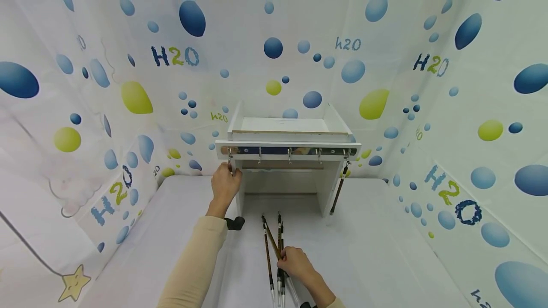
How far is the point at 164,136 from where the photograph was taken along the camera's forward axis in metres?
0.812

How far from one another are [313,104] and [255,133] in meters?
0.318

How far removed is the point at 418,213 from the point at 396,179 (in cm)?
17.1

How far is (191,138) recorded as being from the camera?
77.2cm

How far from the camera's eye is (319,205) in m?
0.800

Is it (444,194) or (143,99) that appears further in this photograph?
(143,99)

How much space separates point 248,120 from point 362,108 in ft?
1.375

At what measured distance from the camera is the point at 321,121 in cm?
76.3

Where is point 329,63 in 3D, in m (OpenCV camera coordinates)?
(0.155, -0.314, 0.647)

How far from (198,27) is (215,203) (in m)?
0.535

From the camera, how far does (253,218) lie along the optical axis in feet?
2.402

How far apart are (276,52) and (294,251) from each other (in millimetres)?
639

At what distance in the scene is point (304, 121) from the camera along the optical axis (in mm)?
766

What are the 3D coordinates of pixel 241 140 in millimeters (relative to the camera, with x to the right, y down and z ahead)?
(-99, -35, 526)

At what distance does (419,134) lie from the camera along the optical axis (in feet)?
2.375

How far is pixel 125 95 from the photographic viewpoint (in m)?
0.673

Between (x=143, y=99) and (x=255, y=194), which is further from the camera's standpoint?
(x=255, y=194)

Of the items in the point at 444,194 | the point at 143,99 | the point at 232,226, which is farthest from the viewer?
the point at 143,99

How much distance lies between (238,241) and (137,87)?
25.48 inches

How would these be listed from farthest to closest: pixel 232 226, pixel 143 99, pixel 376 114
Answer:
1. pixel 376 114
2. pixel 143 99
3. pixel 232 226

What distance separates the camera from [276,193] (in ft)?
2.749

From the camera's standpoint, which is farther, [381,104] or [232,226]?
[381,104]

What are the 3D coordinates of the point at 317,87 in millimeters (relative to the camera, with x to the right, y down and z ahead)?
(126, -250, 696)
